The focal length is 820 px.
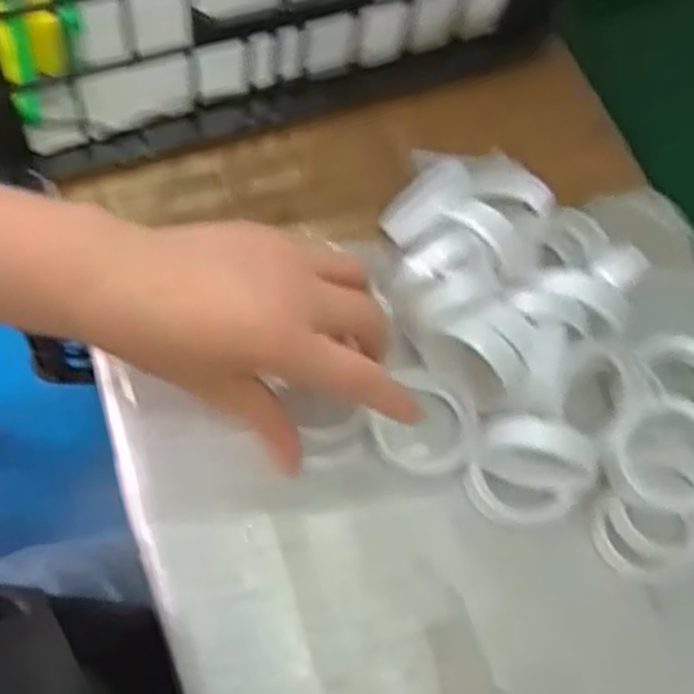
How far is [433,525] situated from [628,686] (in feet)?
0.367

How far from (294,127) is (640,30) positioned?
0.717m

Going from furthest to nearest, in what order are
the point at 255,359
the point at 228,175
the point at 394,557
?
1. the point at 228,175
2. the point at 394,557
3. the point at 255,359

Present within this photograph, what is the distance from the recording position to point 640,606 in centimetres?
39.5

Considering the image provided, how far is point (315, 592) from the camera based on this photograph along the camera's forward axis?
376 mm

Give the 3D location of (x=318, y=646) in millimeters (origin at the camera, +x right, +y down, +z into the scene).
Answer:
(-14, 137, 366)

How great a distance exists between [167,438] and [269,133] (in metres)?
0.200

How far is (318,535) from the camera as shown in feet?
1.273

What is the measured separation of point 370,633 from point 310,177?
26.4 centimetres

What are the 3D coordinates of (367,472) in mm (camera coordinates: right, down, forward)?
(9, 63, 408)

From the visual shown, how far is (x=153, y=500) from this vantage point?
38.8 cm

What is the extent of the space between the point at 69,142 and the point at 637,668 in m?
0.402

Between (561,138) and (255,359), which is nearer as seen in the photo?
(255,359)

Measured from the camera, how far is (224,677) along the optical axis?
35.3 centimetres

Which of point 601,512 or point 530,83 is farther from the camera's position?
point 530,83

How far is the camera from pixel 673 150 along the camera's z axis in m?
1.088

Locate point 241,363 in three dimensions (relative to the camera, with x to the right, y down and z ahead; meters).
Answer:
(-0.046, 0.008, 0.345)

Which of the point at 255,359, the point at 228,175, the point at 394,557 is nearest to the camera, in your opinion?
the point at 255,359

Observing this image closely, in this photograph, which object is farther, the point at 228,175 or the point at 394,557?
the point at 228,175

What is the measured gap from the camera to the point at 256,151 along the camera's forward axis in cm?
49.1

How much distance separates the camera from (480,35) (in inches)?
20.72

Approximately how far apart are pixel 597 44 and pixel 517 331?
2.583 ft

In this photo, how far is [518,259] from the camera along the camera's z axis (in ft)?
1.414
